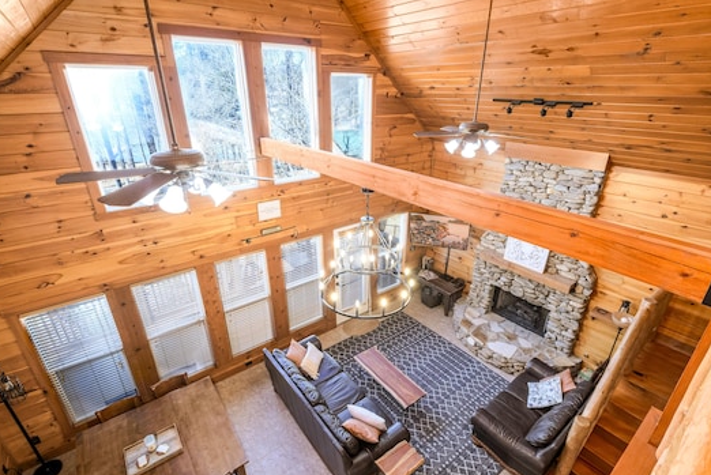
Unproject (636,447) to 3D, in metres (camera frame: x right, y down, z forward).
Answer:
(2.04, 1.52, 2.55)

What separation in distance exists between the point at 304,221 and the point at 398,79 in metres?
2.82

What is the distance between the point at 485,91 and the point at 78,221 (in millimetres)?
5389

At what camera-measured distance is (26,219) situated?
3768mm

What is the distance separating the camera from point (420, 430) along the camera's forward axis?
4998 millimetres

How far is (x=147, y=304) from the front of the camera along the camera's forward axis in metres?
4.85

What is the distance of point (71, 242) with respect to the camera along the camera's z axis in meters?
4.06

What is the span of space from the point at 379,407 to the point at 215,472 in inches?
83.5

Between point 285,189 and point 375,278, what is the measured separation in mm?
2838

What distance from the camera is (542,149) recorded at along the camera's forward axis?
18.3 ft

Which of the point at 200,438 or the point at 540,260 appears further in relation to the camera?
the point at 540,260

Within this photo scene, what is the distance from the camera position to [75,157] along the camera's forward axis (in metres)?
3.86

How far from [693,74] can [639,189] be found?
2.08 m

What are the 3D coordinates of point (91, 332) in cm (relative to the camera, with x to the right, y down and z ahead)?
(-339, 123, 451)

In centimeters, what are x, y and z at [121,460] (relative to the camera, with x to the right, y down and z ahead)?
(-245, 235, 364)

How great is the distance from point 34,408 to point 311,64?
18.9ft

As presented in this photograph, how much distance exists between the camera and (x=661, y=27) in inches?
117

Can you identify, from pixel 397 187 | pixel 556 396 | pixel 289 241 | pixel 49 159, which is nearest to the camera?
pixel 397 187

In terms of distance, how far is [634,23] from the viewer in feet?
9.97

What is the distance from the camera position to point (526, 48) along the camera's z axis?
3.87 meters

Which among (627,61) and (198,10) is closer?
(627,61)

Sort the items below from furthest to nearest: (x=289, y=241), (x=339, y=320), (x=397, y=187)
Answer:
(x=339, y=320)
(x=289, y=241)
(x=397, y=187)

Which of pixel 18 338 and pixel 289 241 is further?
pixel 289 241
